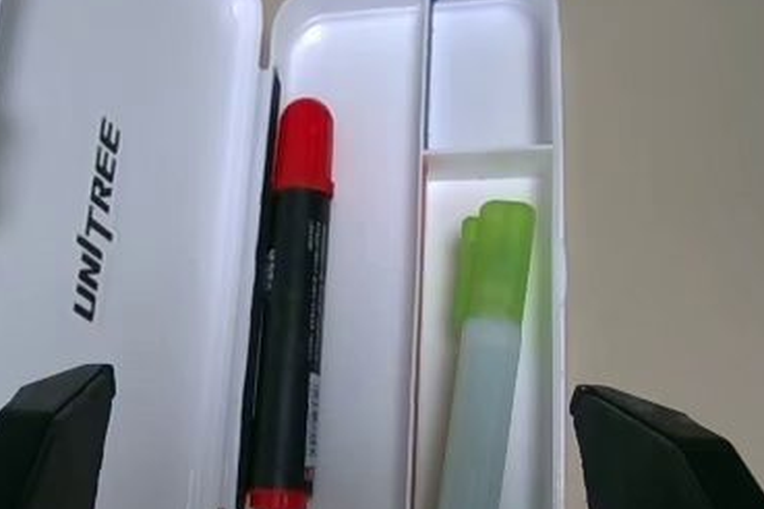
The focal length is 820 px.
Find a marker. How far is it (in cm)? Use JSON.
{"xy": [284, 423], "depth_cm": 21.8}
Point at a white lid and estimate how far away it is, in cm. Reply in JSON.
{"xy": [129, 19], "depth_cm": 21.8}
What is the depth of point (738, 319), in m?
0.21
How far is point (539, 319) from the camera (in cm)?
22.4
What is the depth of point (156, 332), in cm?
21.5
